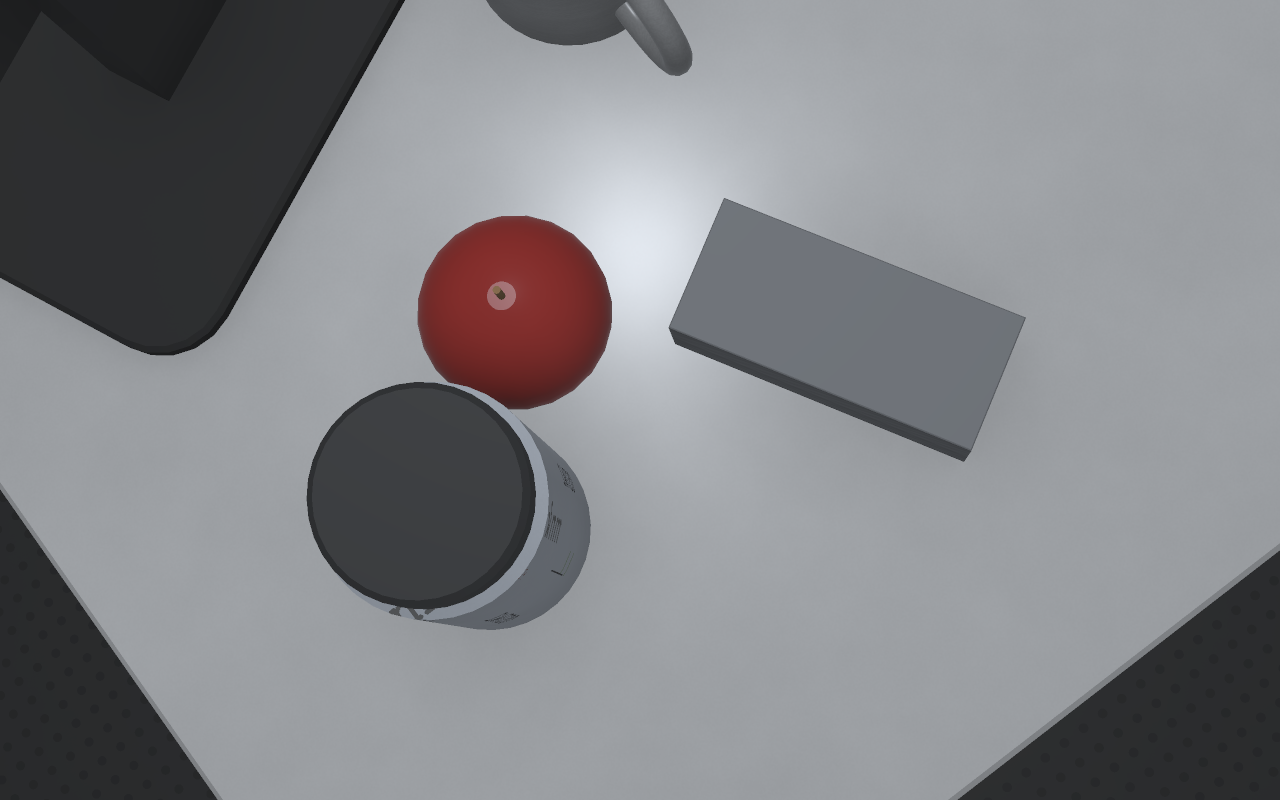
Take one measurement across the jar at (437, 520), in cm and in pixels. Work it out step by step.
True span ≈ 6.7 cm
Opposite edges: (366, 601), (524, 425)
Apparent span = √((524 - 366)² + (601 - 425)²) = 237 px
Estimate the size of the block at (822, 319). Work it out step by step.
True span ≈ 10.5 cm
Opposite edges: (694, 267), (995, 389)
Apparent span = √((995 - 694)² + (389 - 267)²) = 325 px
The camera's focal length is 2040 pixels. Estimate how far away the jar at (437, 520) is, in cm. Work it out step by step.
Distance = focal length · true span / apparent span = 2040 · 6.7 / 237 = 57.7 cm
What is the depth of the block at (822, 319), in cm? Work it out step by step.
Distance = focal length · true span / apparent span = 2040 · 10.5 / 325 = 65.9 cm
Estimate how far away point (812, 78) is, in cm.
71.1
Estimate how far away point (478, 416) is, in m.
0.565
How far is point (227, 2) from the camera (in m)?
0.722
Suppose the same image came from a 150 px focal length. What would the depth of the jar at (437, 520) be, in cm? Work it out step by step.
Distance = focal length · true span / apparent span = 150 · 6.7 / 237 = 4.2 cm
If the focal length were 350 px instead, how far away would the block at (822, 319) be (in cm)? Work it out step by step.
Distance = focal length · true span / apparent span = 350 · 10.5 / 325 = 11.3 cm
